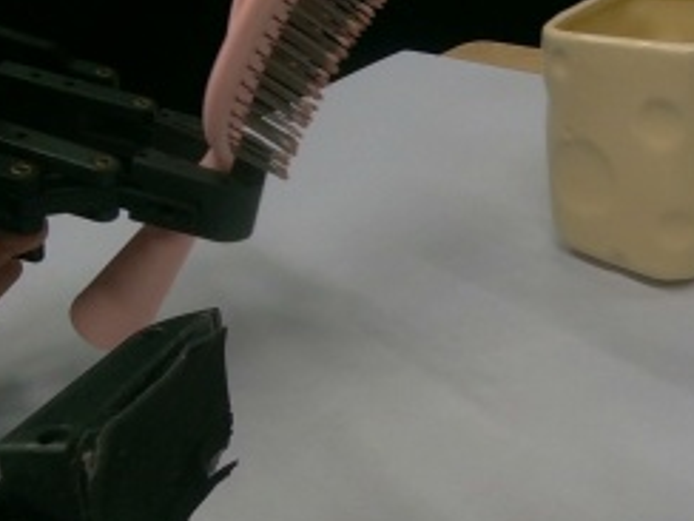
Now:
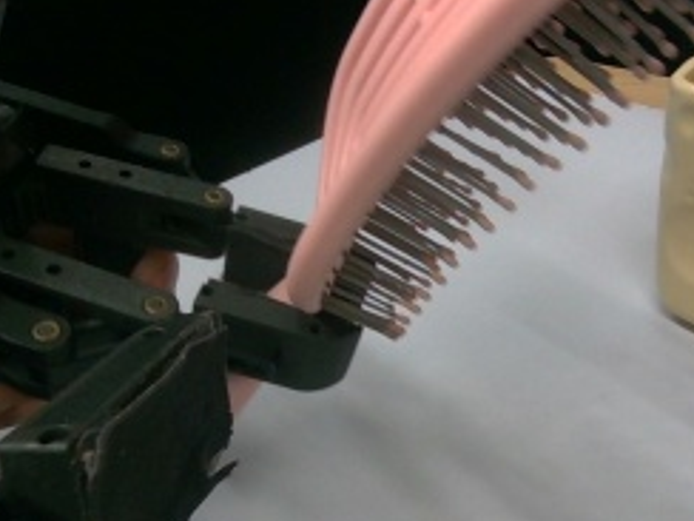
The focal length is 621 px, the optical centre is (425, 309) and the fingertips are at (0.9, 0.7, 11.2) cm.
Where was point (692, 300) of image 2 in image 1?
[582, 231]
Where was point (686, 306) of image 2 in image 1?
[578, 237]
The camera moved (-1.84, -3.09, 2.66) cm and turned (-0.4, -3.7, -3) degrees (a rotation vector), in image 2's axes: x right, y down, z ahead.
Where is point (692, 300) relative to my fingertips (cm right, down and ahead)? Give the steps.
Same point in image 1: (582, 231)
Lens distortion: small
Without the rotation = (582, 231) rotated by (0.4, 3.7, 3) degrees = (630, 235)
Parallax in y = 235 - 300 = -65 px
Pixels from centre = 235 - 309 = -74 px
Depth = (focal length × move down - pixels from centre × move ahead) / parallax = (621 × (-3.09) - (-74) × 2.66) / (-65) = (-1918.89 - (-196.84)) / (-65) = -1722.05 / (-65) = 26.5 cm
Right of the camera = (x - centre x) × depth / focal length = (692 - 425) × 26.5 / 621 = 11.4 cm
Down from the camera = (y - centre y) × depth / focal length = (300 - 309) × 26.5 / 621 = -0.4 cm
Offset = (right, down, depth) - fingertips = (11.4, -0.4, 26.5) - (0.9, 0.7, 11.2) = (10.5, -1.1, 15.3) cm
Is that point where the fingertips would close? no
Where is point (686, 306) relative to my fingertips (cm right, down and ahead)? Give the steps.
Same point in image 1: (578, 237)
Lens distortion: small
Without the rotation = (578, 237) rotated by (0.4, 3.7, 3) degrees = (625, 241)
Parallax in y = 241 - 306 = -65 px
Pixels from centre = 241 - 309 = -68 px
Depth = (focal length × move down - pixels from centre × move ahead) / parallax = (621 × (-3.09) - (-68) × 2.66) / (-65) = (-1918.89 - (-180.88)) / (-65) = -1738.01 / (-65) = 26.7 cm
Right of the camera = (x - centre x) × depth / focal length = (686 - 425) × 26.7 / 621 = 11.2 cm
Down from the camera = (y - centre y) × depth / focal length = (306 - 309) × 26.7 / 621 = -0.1 cm
Offset = (right, down, depth) - fingertips = (11.2, -0.1, 26.7) - (0.9, 0.7, 11.2) = (10.3, -0.8, 15.5) cm
Is that point where the fingertips would close? no
